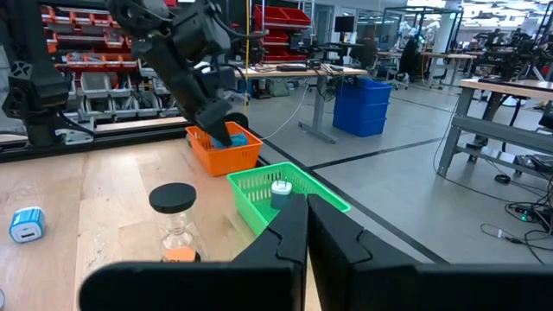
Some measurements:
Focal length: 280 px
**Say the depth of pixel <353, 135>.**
The depth is 3.60 m.

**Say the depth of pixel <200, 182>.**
The depth is 0.52 m.

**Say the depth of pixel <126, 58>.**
The depth is 2.16 m.

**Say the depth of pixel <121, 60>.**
The depth is 2.14 m.

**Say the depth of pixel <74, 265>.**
The depth is 0.33 m.

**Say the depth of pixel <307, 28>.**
The depth is 4.25 m.

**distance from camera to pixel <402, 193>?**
Estimated at 2.35 m.

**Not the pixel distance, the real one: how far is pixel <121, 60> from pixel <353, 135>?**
I'd say 2.67 m.

